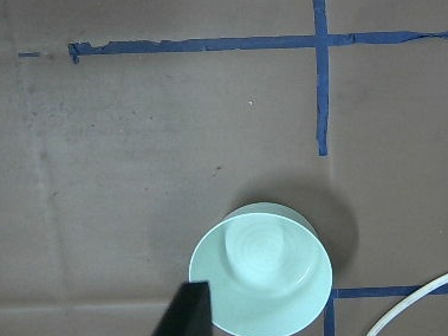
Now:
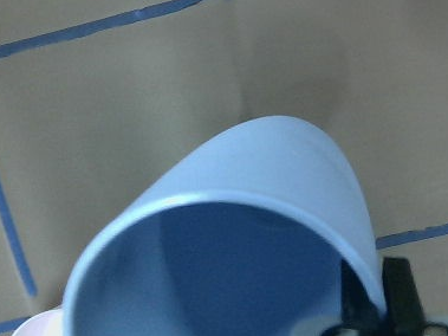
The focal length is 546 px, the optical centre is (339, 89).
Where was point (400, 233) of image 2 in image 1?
[134, 41]
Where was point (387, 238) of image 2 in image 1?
[120, 44]
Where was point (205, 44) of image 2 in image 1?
out of view
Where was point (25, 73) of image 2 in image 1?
out of view
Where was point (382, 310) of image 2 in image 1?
on the gripper
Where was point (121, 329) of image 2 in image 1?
out of view
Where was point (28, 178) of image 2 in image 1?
out of view
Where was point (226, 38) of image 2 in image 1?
out of view
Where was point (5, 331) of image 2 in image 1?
out of view
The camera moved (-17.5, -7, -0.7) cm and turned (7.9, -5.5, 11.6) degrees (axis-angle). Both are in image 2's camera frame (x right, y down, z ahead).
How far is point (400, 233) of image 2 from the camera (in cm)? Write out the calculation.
In image 1: (134, 41)
Lens distortion: small
Without the rotation = (134, 41) rotated by (-7.9, 5.5, -11.6) degrees = (193, 152)
Parallax in x = 193 - 400 = -207 px
Pixels from centre = 193 - 339 = -146 px
Depth = (focal length * move right - pixels from centre * move ahead) / parallax = (546 * (-17.5) - (-146) * (-0.7)) / (-207) = (-9555 - 102.2) / (-207) = -9657.2 / (-207) = 46.7 cm
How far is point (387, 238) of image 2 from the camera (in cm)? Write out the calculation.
In image 1: (120, 44)
Lens distortion: small
Without the rotation = (120, 44) rotated by (-7.9, 5.5, -11.6) degrees = (181, 158)
Parallax in x = 181 - 387 = -206 px
Pixels from centre = 181 - 339 = -158 px
Depth = (focal length * move right - pixels from centre * move ahead) / parallax = (546 * (-17.5) - (-158) * (-0.7)) / (-206) = (-9555 - 110.6) / (-206) = -9665.6 / (-206) = 46.9 cm
